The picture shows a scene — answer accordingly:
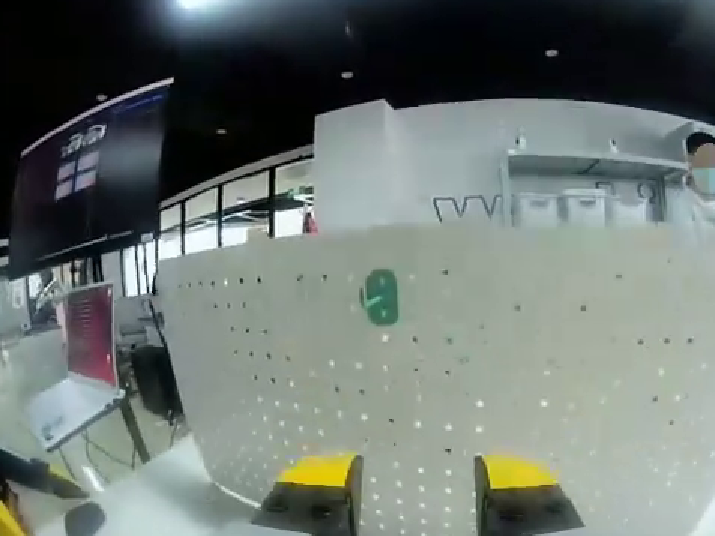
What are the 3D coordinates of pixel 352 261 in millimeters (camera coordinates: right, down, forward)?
(-4, -5, 257)

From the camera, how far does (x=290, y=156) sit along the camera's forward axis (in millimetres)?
3914

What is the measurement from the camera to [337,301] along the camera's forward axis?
26.6 cm

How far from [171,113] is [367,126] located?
201.6 cm

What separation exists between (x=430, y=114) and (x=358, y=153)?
0.765 meters

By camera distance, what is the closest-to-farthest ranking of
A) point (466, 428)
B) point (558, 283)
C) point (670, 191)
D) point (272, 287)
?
1. point (558, 283)
2. point (466, 428)
3. point (272, 287)
4. point (670, 191)

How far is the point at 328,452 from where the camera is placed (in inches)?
11.21

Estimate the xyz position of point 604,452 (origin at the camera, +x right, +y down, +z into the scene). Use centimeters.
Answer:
(20.2, 15.2, 17.1)

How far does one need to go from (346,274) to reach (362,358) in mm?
71

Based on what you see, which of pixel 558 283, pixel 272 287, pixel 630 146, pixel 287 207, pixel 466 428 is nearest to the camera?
pixel 558 283

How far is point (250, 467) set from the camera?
0.349 metres

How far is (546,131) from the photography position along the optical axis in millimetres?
2227

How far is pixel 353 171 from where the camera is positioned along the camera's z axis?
2816 mm

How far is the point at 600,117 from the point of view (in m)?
1.978

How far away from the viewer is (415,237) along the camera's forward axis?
234 millimetres

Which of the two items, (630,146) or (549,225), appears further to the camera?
(630,146)

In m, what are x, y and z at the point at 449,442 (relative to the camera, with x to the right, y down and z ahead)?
(0.074, 0.146, 0.230)

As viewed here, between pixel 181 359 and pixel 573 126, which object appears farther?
pixel 573 126

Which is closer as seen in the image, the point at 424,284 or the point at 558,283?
the point at 558,283

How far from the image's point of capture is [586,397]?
0.593 ft

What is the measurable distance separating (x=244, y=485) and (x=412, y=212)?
2626 millimetres

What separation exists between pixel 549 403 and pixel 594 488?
0.374ft

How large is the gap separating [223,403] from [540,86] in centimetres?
300.4
